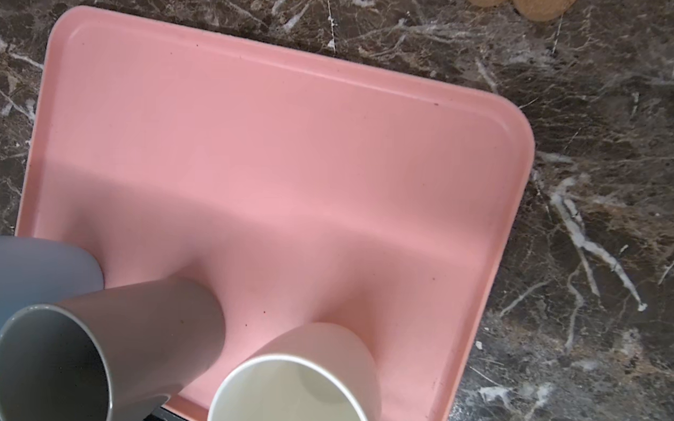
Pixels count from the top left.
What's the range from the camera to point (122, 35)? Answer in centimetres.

29.6 centimetres

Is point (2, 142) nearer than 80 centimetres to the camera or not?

yep

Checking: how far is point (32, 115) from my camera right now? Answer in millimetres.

319 millimetres

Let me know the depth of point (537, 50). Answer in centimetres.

24.0 centimetres

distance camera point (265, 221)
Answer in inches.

10.5 inches

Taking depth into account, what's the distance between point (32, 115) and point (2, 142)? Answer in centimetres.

4.3 centimetres

